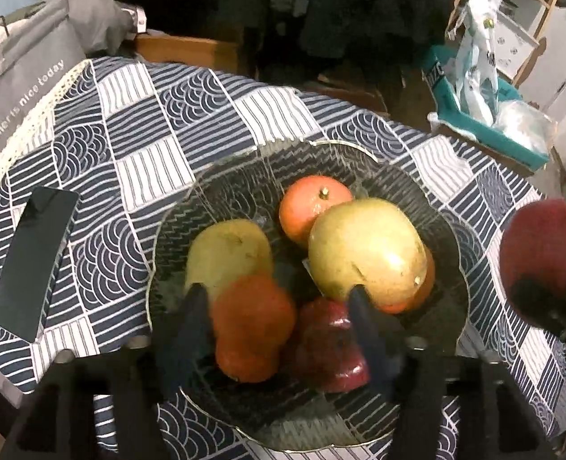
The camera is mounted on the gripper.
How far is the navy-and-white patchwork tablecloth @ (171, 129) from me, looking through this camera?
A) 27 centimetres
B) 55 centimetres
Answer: A) 27 centimetres
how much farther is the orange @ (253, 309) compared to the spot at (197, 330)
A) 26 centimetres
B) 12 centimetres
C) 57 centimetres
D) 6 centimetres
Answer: D) 6 centimetres
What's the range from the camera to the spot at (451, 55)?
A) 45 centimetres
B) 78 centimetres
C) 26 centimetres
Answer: A) 45 centimetres
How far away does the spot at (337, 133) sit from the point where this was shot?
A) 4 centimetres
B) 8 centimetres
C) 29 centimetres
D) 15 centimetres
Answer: C) 29 centimetres
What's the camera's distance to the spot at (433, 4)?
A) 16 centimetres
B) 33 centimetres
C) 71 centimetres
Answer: B) 33 centimetres
